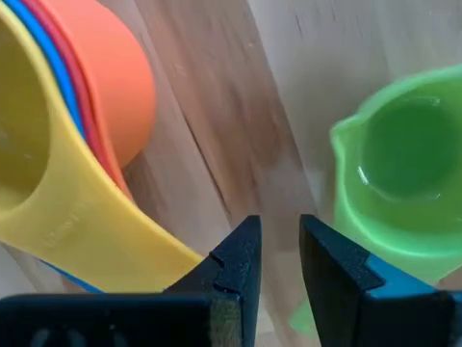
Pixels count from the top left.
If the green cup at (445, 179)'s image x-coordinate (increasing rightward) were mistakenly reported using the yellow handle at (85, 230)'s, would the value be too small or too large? too small
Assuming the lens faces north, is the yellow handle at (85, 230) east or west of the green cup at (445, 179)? west
